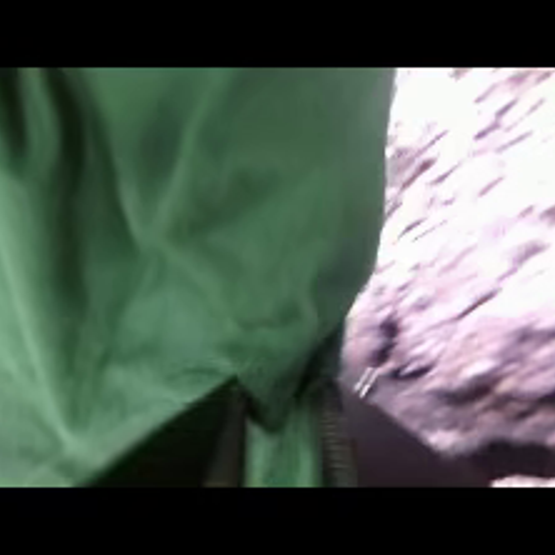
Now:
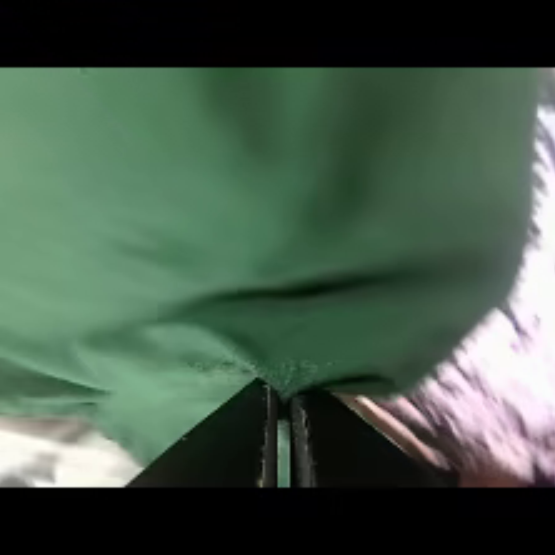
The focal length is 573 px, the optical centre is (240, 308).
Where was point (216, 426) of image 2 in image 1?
on the gripper
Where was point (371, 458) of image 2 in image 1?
on the gripper
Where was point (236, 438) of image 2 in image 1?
on the gripper
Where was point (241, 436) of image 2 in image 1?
on the gripper
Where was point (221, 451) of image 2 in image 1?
on the gripper
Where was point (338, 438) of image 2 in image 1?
on the gripper
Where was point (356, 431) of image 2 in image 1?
on the gripper
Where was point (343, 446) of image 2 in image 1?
on the gripper
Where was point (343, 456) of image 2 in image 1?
on the gripper
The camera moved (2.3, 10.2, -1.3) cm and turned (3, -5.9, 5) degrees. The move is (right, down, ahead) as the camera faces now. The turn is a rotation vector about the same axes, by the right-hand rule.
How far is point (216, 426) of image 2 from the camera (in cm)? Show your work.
In image 1: it moves with the camera, so can't triangulate
Depth ≈ 12.9 cm
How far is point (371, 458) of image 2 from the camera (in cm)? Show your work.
In image 1: it moves with the camera, so can't triangulate
Depth ≈ 11.4 cm
